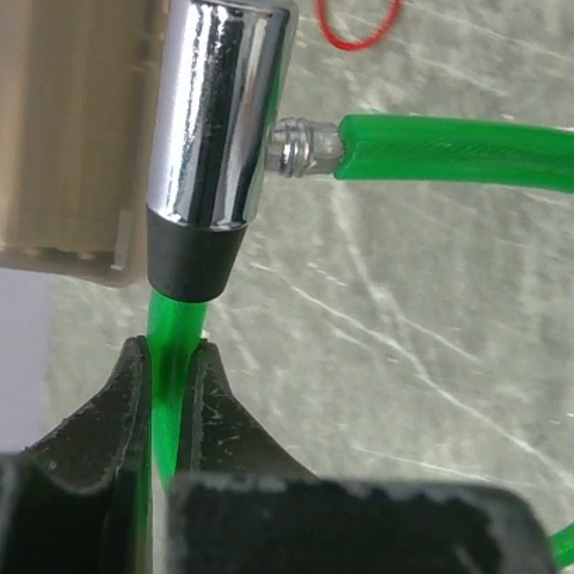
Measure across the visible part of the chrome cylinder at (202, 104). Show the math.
Real size ≈ 2.0 cm
Opposite edges: (158, 97), (276, 117)
Size in the image = √((276 − 158)² + (117 − 97)²) = 120 px
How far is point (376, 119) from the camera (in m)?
0.112
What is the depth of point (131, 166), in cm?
44.9
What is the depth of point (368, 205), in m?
0.432
